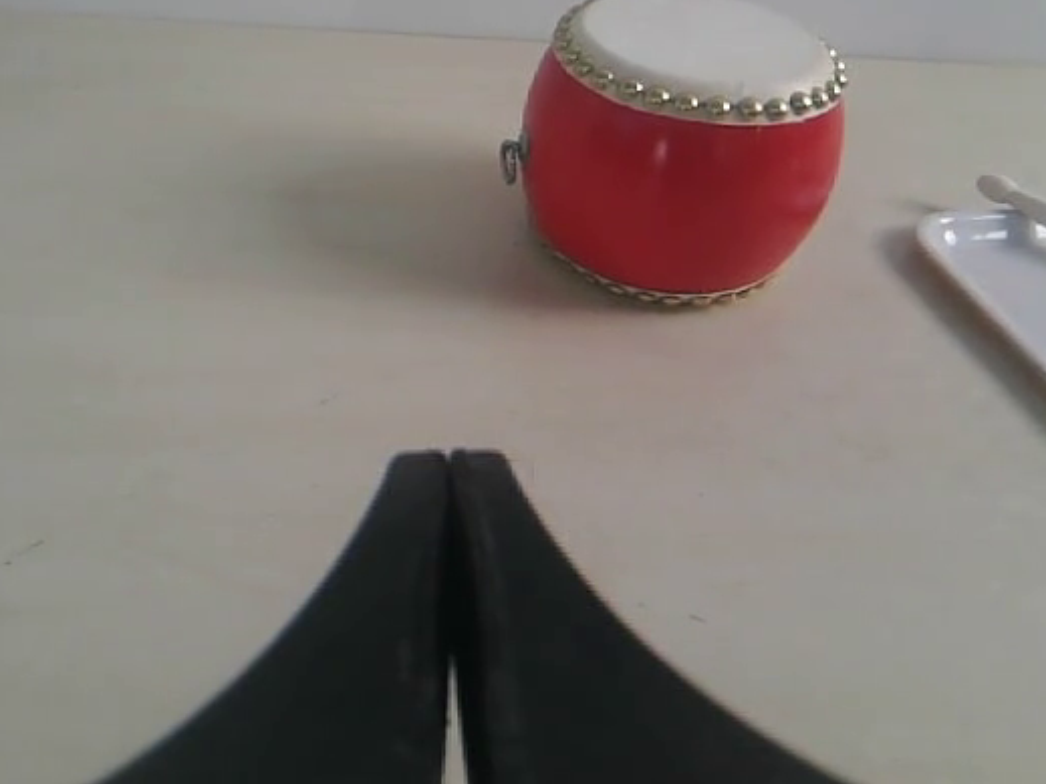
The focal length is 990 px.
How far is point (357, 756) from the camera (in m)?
0.06
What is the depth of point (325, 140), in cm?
54.1
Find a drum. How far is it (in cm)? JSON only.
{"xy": [684, 154], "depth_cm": 38.4}
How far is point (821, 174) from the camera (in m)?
0.41
